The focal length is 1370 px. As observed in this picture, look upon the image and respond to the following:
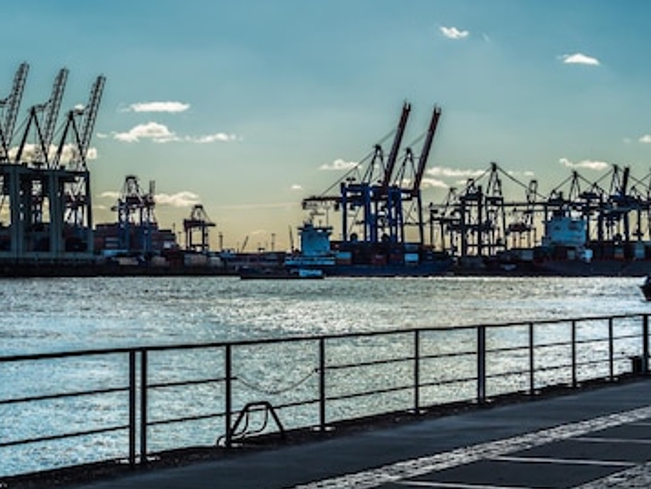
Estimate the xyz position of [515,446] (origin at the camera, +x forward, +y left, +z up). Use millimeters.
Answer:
(14585, -1988, -2115)

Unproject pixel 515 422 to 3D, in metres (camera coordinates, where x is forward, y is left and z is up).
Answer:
(16.83, -2.30, -2.15)

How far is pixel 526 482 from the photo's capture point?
12.0m

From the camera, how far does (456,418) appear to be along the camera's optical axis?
57.0 feet

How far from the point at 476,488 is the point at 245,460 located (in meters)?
2.77

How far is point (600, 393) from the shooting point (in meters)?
21.0

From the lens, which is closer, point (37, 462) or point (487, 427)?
point (487, 427)

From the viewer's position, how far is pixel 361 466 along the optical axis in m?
13.0

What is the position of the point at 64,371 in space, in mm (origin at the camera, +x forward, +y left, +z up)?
(49330, 9429, -4590)

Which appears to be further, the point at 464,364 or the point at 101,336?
the point at 101,336

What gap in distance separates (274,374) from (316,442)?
3117cm

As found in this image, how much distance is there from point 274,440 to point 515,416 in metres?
3.65

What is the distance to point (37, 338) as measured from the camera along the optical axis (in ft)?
238

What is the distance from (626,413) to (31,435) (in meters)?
16.6

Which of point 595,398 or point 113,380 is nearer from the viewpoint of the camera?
point 595,398

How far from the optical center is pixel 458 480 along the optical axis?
39.7ft

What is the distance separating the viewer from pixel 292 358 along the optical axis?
5401 centimetres

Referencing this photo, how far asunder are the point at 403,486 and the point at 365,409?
81.1 ft

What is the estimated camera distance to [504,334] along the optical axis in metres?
75.5

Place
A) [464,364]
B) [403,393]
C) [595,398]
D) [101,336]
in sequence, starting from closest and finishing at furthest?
[595,398], [403,393], [464,364], [101,336]

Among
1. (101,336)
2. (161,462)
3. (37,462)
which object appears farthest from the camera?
(101,336)

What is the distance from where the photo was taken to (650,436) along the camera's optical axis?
605 inches

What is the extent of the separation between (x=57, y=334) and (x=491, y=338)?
934 inches
